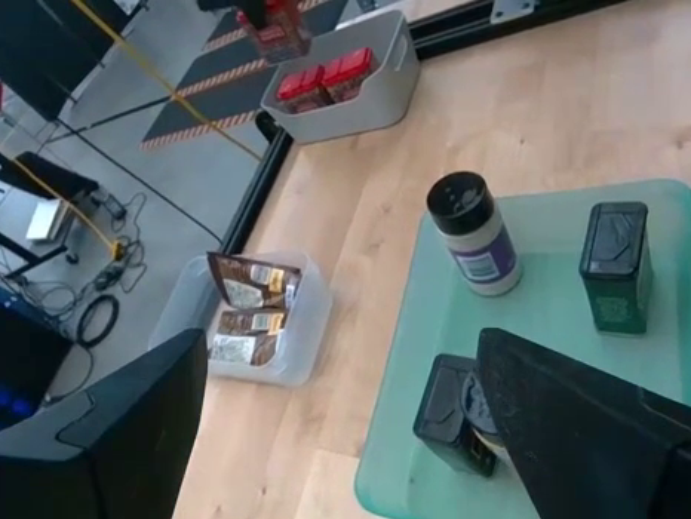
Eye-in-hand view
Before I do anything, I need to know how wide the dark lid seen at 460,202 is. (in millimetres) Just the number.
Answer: 40
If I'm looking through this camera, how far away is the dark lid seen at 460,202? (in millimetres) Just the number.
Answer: 342
